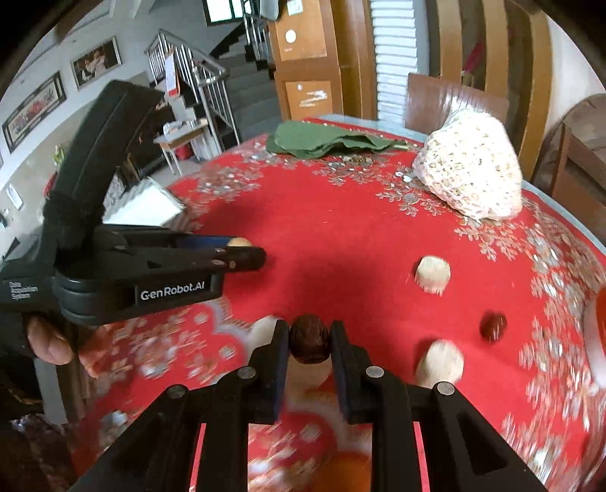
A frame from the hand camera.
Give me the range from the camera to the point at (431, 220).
approx. 23.6 centimeters
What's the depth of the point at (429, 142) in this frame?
approx. 23.2 centimeters
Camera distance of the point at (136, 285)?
approx. 7.1 centimeters
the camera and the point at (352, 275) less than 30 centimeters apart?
yes
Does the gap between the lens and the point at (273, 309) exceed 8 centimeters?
yes
